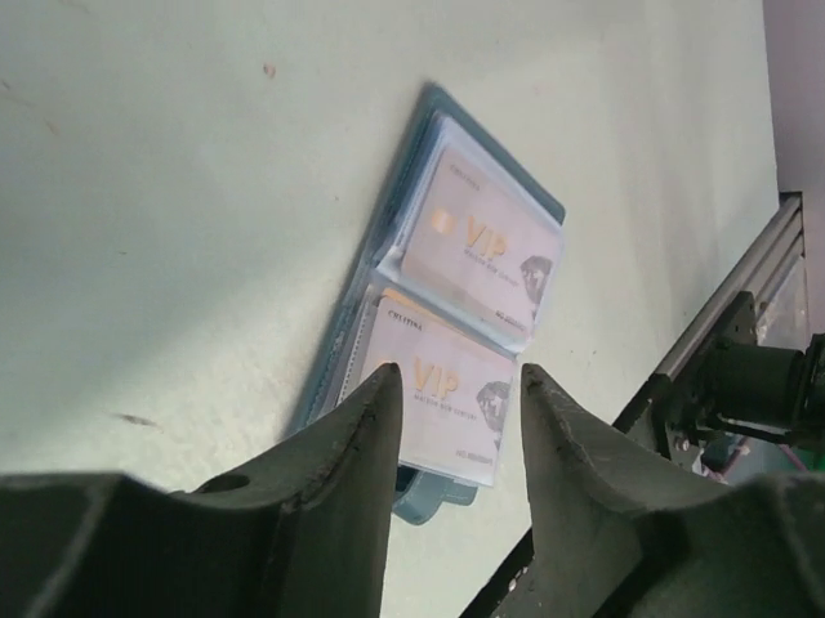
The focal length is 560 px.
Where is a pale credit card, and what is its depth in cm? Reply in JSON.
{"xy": [456, 374], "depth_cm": 23.3}
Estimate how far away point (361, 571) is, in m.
0.09
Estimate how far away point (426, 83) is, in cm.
22.7
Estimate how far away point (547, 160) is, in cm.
29.0
